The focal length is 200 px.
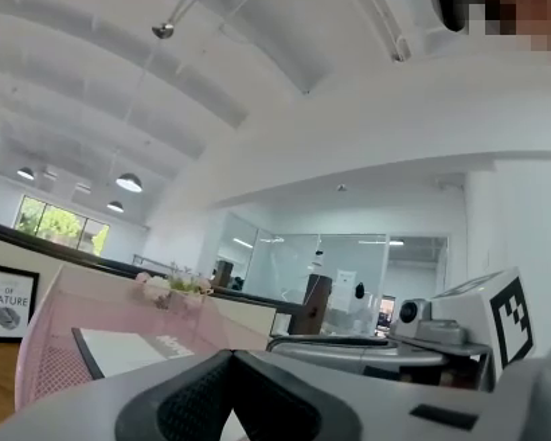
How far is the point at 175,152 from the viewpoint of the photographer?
4237 mm

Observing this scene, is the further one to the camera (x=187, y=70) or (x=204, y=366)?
(x=187, y=70)

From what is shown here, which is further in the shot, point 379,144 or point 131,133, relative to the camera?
point 131,133

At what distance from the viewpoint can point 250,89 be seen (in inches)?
112.32

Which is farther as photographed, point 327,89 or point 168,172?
point 168,172

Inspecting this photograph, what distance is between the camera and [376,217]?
3409 millimetres

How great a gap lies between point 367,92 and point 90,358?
256.8 cm

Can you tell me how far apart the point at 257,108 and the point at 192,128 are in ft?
4.51

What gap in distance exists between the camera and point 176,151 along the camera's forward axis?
4.19 meters

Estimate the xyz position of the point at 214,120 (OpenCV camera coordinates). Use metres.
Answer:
(-1.044, -1.860, 3.465)

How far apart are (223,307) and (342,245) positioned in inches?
128.81

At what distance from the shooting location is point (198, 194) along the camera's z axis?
372.3 cm

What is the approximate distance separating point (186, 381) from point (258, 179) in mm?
2631

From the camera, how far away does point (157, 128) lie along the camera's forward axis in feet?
11.80

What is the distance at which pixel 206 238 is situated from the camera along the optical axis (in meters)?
3.49

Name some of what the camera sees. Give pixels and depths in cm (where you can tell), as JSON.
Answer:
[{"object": "notebook", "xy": [136, 348], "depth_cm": 15.8}, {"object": "organizer", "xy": [49, 358]}]

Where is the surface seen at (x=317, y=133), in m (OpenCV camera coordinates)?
(0.474, -0.940, 2.201)

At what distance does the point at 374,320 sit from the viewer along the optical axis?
2820 millimetres
